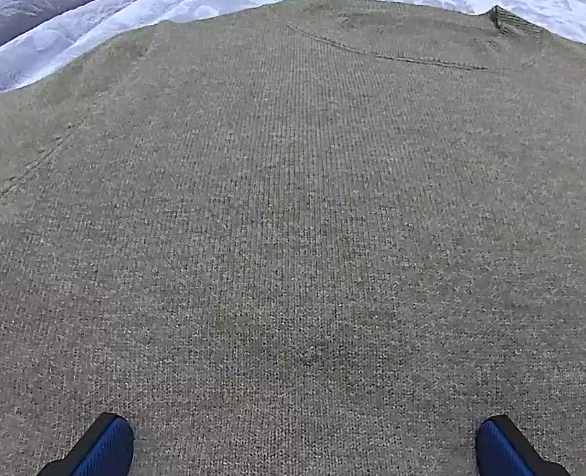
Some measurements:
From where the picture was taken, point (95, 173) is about 15 centimetres away.
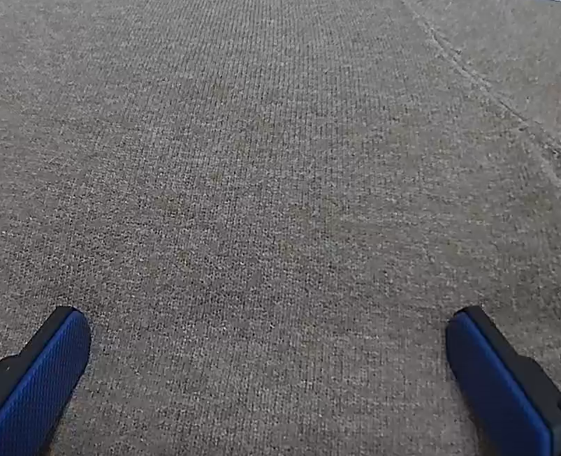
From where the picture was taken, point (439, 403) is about 9 centimetres away.
